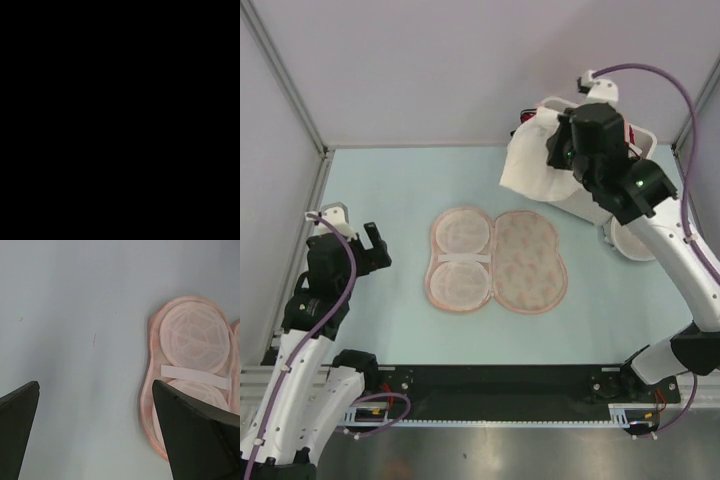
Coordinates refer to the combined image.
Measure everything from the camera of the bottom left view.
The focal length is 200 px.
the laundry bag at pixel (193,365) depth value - 36.9 centimetres
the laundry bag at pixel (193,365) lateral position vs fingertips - 18.7 centimetres to the right
